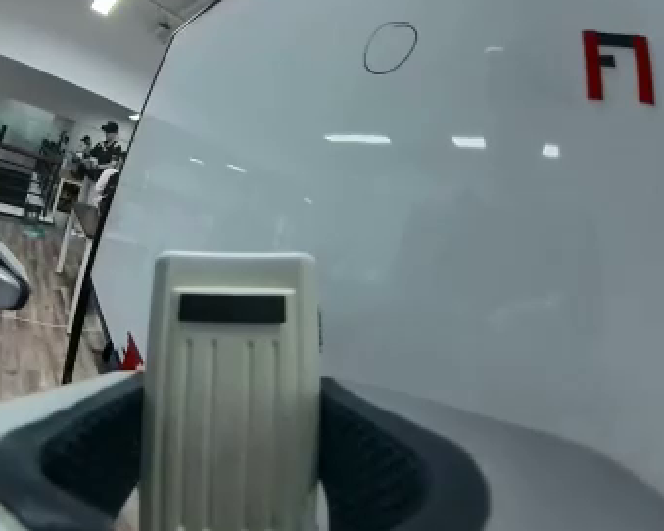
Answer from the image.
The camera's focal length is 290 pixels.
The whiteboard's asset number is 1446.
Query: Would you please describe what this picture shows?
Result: A pale, ridged gripper part with dark pieces on either side is in front of a glossy whiteboard, with a room with a wood-look floor visible to the left.
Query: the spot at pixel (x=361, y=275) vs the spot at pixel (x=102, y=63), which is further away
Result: The spot at pixel (x=102, y=63).
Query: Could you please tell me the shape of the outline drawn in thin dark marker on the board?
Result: A rough oval
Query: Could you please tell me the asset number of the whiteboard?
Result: The whiteboard's asset number is 1446.
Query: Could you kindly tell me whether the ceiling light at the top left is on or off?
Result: On
